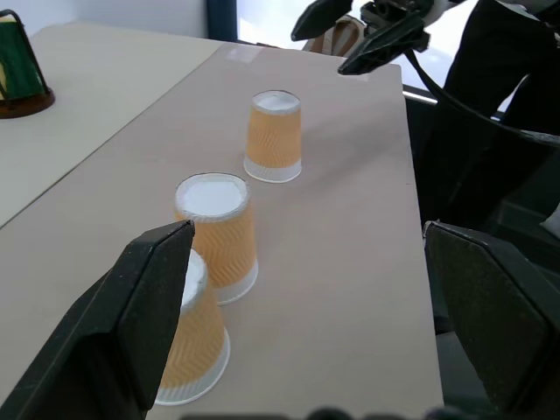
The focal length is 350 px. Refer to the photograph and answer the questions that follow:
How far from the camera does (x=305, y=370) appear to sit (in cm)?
23.3

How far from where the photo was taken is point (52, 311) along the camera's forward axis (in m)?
0.253

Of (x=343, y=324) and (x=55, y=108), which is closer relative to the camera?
(x=343, y=324)

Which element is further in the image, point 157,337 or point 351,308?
point 351,308

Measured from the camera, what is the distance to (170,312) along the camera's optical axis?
0.268 ft

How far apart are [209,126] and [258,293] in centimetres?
28.3

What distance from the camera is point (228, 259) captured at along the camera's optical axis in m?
0.246

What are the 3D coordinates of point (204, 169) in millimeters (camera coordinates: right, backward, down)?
(-88, -401, -49)

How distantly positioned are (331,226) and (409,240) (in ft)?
0.251

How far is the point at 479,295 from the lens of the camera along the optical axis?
77mm

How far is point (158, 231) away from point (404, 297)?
0.247 meters

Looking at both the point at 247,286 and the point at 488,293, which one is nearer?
the point at 488,293

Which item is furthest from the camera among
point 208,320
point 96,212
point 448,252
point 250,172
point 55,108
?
point 55,108

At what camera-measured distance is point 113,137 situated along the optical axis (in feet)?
1.448

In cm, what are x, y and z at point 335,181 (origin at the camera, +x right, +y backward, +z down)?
(6.4, -40.2, -3.5)

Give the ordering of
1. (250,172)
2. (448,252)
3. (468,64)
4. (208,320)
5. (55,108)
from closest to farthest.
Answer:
(448,252) → (208,320) → (250,172) → (55,108) → (468,64)

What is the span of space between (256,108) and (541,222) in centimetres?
128.2

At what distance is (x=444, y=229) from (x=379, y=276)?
0.721 ft

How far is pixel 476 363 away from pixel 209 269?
0.193m

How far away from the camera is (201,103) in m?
0.529

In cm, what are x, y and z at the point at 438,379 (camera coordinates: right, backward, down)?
(10.8, -23.3, 11.4)

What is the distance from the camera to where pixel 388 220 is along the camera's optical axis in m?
0.357

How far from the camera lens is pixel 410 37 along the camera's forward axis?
31.2 centimetres
